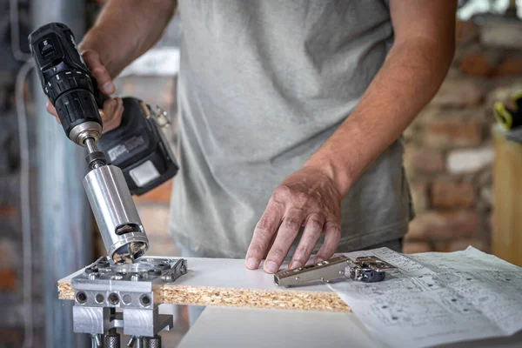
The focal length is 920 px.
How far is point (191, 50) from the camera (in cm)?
115.0
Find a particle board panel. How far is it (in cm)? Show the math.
Pixel: (236, 288)
Edges: (61, 280), (345, 304)
Size in the image = √((345 − 61)² + (304 − 280)²) = 285 px
True size ≈ 26.6 cm
Depth = focal length × true size ÷ size in the image = 920 × 26.6 ÷ 285 = 85.9 cm
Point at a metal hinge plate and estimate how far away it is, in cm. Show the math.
Pixel: (336, 271)
Edges: (274, 277), (394, 266)
Size in the image = √((394 − 274)² + (277 − 266)²) = 121 px
True size ≈ 11.5 cm
Depth = focal length × true size ÷ size in the image = 920 × 11.5 ÷ 121 = 87.4 cm
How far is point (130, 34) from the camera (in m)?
1.214
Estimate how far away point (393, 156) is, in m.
1.129
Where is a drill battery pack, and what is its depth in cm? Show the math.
Pixel: (140, 147)
Edges: (128, 97), (150, 190)
Size in the image = √((150 − 128)² + (190 − 97)²) = 96 px
True size ≈ 11.7 cm
Depth = focal length × true size ÷ size in the image = 920 × 11.7 ÷ 96 = 112.1 cm
